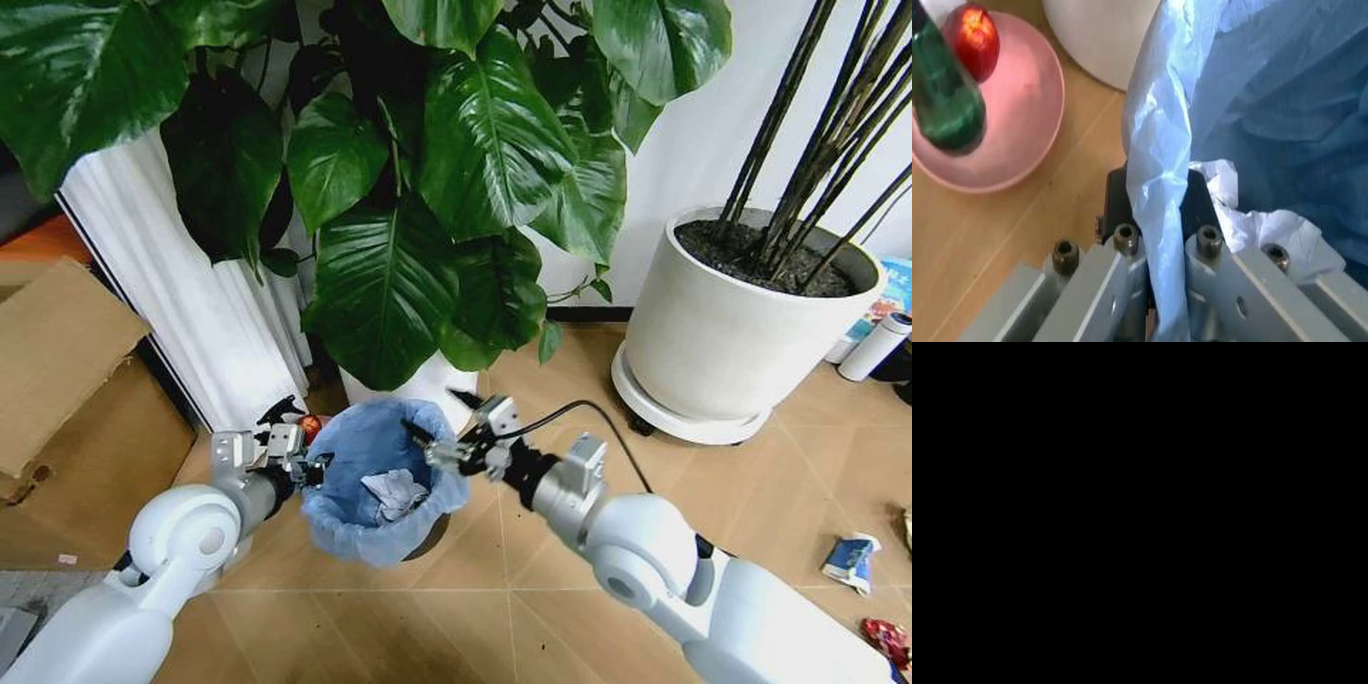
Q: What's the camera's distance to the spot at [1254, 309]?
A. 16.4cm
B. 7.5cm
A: B
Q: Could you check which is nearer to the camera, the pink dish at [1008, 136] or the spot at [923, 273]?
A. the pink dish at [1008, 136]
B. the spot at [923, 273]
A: B
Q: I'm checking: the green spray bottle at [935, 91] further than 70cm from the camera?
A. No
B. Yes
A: A
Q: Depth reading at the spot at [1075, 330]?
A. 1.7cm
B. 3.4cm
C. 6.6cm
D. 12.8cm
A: C
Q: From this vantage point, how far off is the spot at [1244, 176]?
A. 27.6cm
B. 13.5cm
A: A
